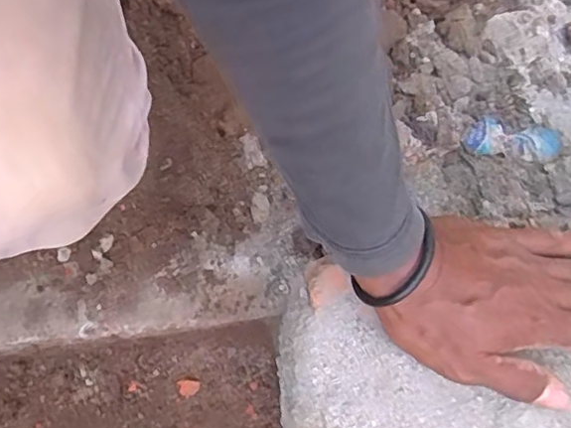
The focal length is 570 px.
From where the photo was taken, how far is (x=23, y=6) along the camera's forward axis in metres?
0.281

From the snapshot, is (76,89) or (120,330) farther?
(120,330)

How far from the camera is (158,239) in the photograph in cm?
56.0

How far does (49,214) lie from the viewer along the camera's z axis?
30.5 centimetres

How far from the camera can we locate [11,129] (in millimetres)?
282

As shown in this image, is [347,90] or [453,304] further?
[453,304]

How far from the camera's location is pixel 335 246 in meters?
0.319

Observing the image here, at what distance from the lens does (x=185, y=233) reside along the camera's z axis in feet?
1.849

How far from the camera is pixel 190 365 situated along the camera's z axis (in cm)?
62.8

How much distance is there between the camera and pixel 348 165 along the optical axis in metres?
0.278

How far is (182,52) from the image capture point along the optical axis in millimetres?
565

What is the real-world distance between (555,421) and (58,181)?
305 millimetres

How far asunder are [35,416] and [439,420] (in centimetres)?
46.0

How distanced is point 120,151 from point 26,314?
0.950 feet

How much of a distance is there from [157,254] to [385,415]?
30.1 centimetres

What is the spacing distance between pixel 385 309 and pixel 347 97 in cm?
12.9

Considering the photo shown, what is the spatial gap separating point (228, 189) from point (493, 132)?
10.26 inches

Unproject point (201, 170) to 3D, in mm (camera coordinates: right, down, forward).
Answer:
(-84, -43, 540)

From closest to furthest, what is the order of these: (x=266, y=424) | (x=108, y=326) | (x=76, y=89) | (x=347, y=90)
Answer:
1. (x=347, y=90)
2. (x=76, y=89)
3. (x=108, y=326)
4. (x=266, y=424)

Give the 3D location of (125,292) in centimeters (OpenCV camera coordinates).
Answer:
(-15.9, 7.6, 55.0)

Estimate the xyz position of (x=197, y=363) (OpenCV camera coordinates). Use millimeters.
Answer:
(-100, 164, 629)

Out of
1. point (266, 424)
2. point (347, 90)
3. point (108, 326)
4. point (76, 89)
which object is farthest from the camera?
point (266, 424)

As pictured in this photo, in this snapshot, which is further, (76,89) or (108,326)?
(108,326)
